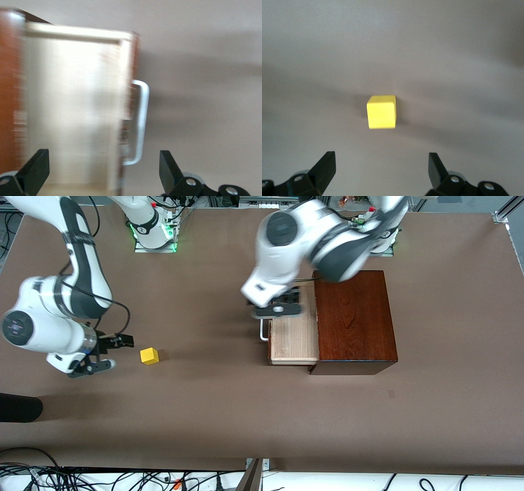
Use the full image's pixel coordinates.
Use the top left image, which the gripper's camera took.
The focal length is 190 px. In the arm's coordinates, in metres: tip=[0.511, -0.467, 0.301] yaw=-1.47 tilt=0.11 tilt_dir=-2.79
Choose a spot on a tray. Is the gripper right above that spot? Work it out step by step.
Tray: pixel (74, 110)
Where the gripper would land: (108, 95)
Error right in the picture: about -0.066 m
Error up in the picture: about -0.028 m
Picture right, in the arm's axes = (cos(yaw), sin(yaw)) = (cos(-1.47), sin(-1.47)) = (0.101, -0.995)
Picture up, in the arm's axes = (-sin(yaw), cos(yaw)) = (0.995, 0.101)
Move = error right * picture right + error up * picture up = -0.066 * (0.101, -0.995) + (-0.028) * (0.995, 0.101) = (-0.035, 0.063) m
Goal = tip + move = (0.511, -0.467) + (-0.035, 0.063) = (0.476, -0.404) m
Distance to move = sqrt((-0.035)^2 + 0.063^2) = 0.072 m
Lined up (within 0.02 m)? 0.072 >= 0.02, so no
